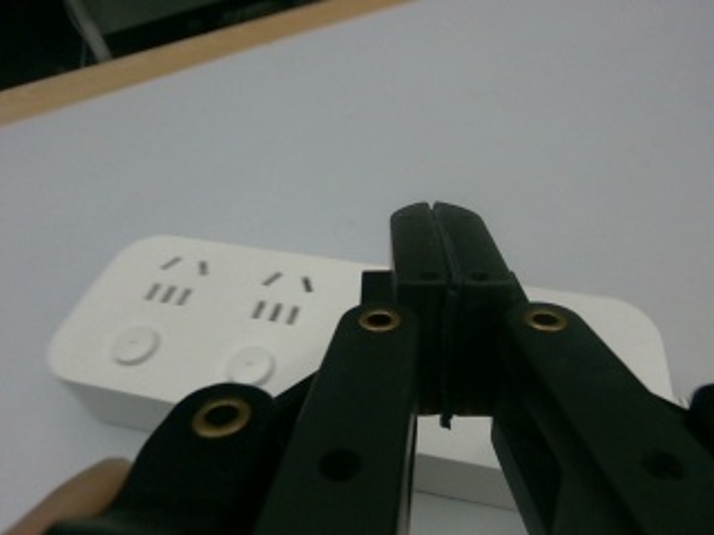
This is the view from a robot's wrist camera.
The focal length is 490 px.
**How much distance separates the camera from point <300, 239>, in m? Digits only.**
0.245

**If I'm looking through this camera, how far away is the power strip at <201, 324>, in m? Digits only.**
0.177

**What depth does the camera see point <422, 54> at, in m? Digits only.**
0.369

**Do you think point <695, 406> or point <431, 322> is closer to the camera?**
point <695, 406>

